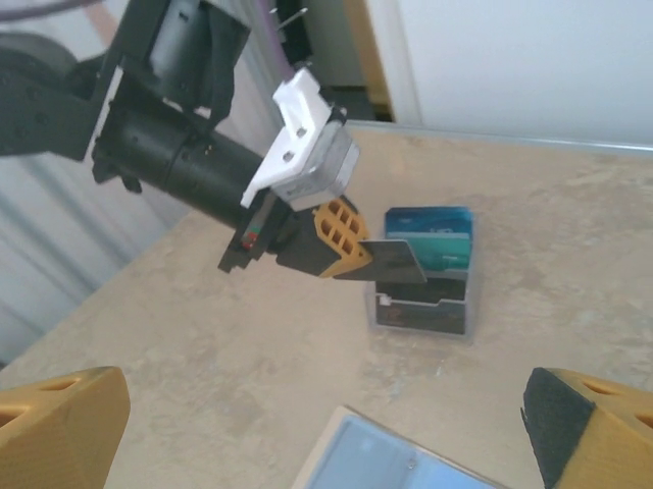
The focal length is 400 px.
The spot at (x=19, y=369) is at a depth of 23.5 in.
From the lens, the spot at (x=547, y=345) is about 14.1 in away.
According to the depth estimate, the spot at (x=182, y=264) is 25.7 in from the camera.
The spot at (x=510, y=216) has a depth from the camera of 19.0 in.
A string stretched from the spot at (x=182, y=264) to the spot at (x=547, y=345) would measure 20.7 in.
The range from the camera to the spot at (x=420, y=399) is 14.2 in.
